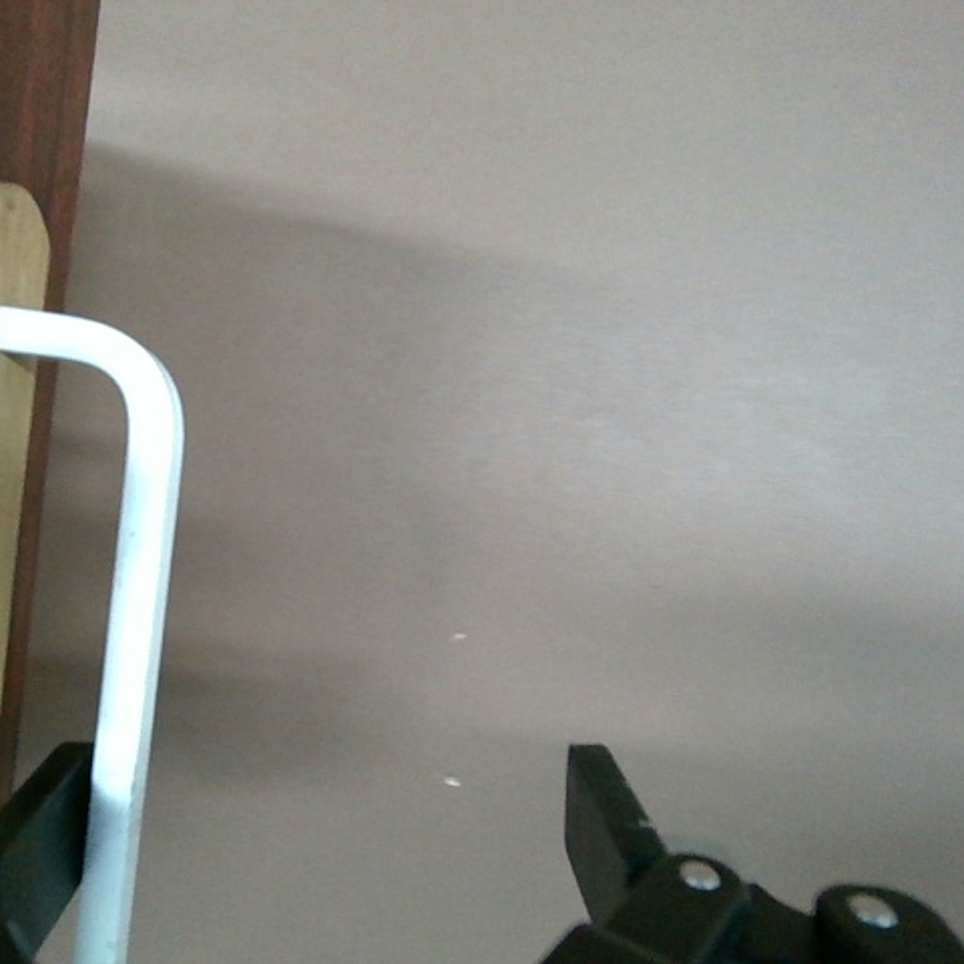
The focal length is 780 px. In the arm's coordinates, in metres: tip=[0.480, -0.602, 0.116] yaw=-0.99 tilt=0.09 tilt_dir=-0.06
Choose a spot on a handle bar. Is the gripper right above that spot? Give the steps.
Handle bar: pixel (139, 601)
Spot straight below the gripper: (341, 653)
Error right in the picture ≈ -0.032 m
Error up in the picture ≈ 0.045 m
Picture right, in the arm's axes = (cos(yaw), sin(yaw)) = (cos(-0.99), sin(-0.99)) = (0.549, -0.836)
Picture up, in the arm's axes = (-sin(yaw), cos(yaw)) = (0.836, 0.549)
Move = error right × picture right + error up × picture up = -0.032 × (0.549, -0.836) + 0.045 × (0.836, 0.549) = (0.020, 0.051) m
New position = tip + move = (0.480, -0.602) + (0.020, 0.051) = (0.500, -0.551) m
Distance to move = √(0.020² + 0.051²) = 0.055 m
Lined up (within 0.02 m)? 0.055 ≥ 0.02, so no
